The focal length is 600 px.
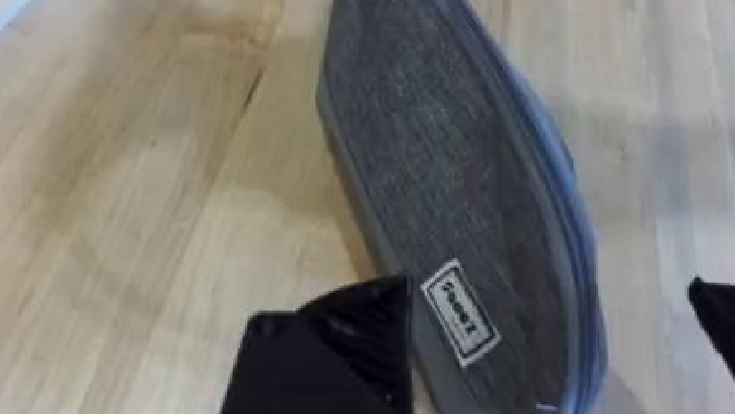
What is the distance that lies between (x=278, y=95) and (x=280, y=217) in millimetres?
76

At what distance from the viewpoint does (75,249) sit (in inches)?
10.67

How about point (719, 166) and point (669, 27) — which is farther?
point (669, 27)

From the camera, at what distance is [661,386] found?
0.266 metres

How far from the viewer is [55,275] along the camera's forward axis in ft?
0.865

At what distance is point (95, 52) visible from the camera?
1.088ft

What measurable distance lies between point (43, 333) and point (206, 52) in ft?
0.547

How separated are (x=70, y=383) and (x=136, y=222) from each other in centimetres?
7.4

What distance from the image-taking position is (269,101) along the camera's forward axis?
327mm

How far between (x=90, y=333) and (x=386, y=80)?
0.159m

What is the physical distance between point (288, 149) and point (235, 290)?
8.1 centimetres

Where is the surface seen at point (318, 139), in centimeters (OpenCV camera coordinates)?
(-2.5, -3.4, 31.7)

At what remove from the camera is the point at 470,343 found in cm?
21.7

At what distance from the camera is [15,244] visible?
0.883 feet

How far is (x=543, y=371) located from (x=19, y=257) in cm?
21.9

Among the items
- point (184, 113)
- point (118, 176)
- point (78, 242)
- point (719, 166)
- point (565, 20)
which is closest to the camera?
point (78, 242)

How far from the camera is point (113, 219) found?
0.280 meters

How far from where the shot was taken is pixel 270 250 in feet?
0.919

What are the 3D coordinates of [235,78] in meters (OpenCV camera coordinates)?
(-0.069, -0.068, 0.333)

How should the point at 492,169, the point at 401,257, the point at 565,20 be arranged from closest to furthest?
1. the point at 492,169
2. the point at 401,257
3. the point at 565,20

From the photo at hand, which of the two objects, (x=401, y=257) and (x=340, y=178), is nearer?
(x=401, y=257)

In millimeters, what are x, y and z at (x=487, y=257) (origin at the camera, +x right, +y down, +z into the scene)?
(43, 18, 210)
